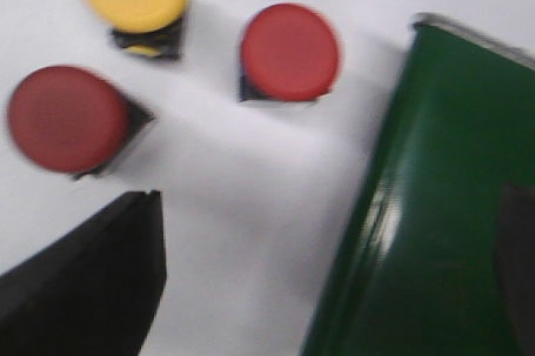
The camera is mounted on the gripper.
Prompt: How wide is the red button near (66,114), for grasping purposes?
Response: ~4.0cm

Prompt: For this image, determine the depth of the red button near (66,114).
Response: ~20.0cm

